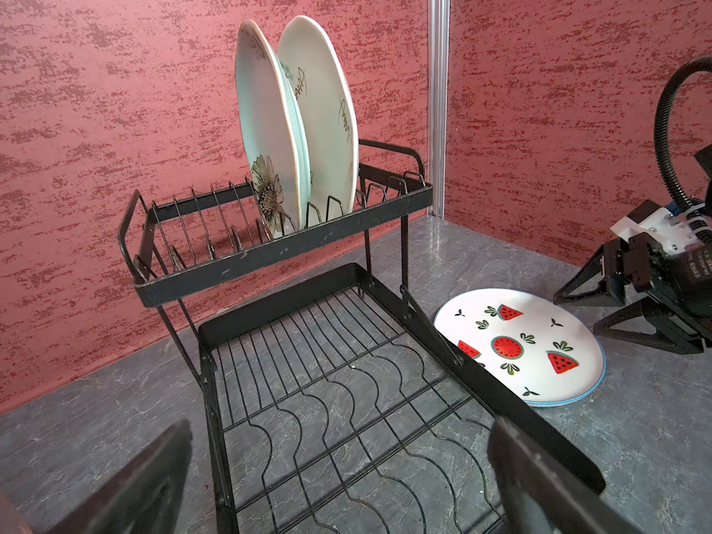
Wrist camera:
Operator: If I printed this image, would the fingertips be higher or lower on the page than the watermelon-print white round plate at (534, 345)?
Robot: lower
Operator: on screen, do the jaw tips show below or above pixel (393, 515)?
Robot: above
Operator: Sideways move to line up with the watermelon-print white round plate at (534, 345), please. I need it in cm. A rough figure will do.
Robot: right by 27
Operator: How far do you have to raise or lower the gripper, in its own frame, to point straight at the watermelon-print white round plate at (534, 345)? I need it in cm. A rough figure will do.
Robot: down by 19
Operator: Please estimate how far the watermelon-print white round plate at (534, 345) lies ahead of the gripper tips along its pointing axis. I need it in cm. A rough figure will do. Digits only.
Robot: 26
